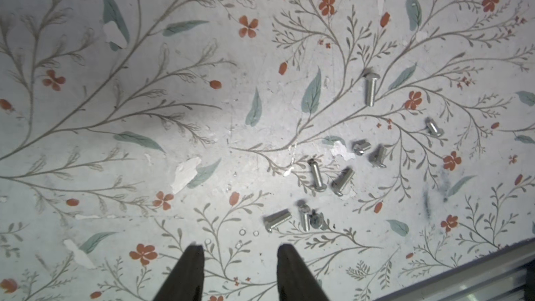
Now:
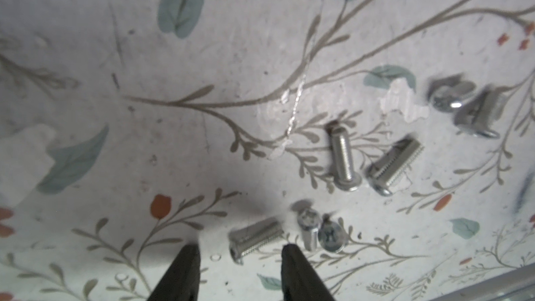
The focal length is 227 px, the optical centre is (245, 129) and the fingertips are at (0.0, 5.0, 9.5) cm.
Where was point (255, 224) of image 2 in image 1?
[277, 212]
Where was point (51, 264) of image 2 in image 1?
[178, 228]
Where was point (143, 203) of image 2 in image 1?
[227, 196]
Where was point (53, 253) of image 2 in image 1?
[181, 222]
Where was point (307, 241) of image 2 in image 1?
[304, 225]
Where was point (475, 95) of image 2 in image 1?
[374, 148]
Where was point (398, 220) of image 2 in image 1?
[355, 217]
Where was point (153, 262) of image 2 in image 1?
[224, 233]
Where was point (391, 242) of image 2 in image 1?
[354, 233]
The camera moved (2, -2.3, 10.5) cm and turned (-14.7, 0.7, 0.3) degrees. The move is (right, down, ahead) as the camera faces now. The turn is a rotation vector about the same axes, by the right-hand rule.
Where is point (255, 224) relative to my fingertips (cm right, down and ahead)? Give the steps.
In image 1: (277, 212)
Lens distortion: small
Corrected for the turn = (277, 212) rotated by (14.7, -0.7, -0.3) degrees = (273, 150)
Shift in y = 150 - 224 = -74 px
Pixels from centre = 150 - 129 = 21 px
Depth = (focal length · move down - pixels from centre · move ahead) / shift = (227 · (-2.3) - 21 · 10.5) / (-74) = (-522.1 - 220.5) / (-74) = -742.6 / (-74) = 10.0 cm
Right of the camera ≈ 0.5 cm
Down from the camera ≈ 3.9 cm
From the fingertips = (right, down, depth) - fingertips = (0.5, 3.9, 10.0) - (0.0, 5.0, 9.5) = (0.5, -1.1, 0.5) cm
Between the fingers? maybe
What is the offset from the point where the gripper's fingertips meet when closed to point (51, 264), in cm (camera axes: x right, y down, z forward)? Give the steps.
In image 1: (178, 228)
Lens distortion: small
Corrected for the turn = (178, 228) rotated by (14.7, -0.7, -0.3) degrees = (180, 165)
Shift in x = 180 - 51 = 129 px
Pixels from centre = 180 - 245 = -65 px
Depth = (focal length · move right - pixels from centre · move ahead) / shift = (227 · 2 - (-65) · 10.5) / 129 = (454 - (-682.5)) / 129 = 1136.5 / 129 = 8.8 cm
Right of the camera ≈ -7.6 cm
Down from the camera ≈ 4.9 cm
From the fingertips = (right, down, depth) - fingertips = (-7.6, 4.9, 8.8) - (0.0, 5.0, 9.5) = (-7.6, -0.1, -0.7) cm
Between the fingers? no
